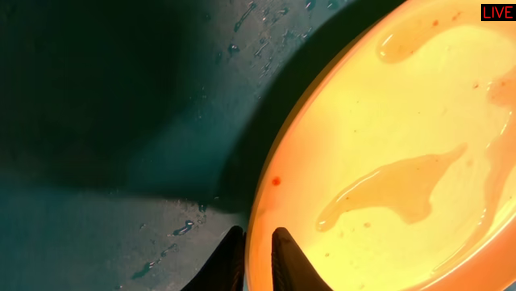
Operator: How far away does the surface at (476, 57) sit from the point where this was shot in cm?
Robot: 10.1 cm.
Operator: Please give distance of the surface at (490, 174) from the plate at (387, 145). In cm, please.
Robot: 7.3 cm.
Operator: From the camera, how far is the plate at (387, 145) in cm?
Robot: 10.7 cm.
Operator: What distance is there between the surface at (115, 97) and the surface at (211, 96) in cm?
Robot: 2.8 cm.
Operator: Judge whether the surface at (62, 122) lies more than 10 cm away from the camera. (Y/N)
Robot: N.
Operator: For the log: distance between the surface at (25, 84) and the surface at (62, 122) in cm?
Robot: 1.3 cm.
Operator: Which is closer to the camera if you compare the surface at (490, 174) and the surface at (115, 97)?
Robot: The surface at (115, 97).
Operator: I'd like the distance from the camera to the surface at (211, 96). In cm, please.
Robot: 8.4 cm.
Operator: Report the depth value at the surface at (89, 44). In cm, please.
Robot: 7.0 cm.
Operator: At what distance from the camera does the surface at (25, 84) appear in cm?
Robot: 7.0 cm.
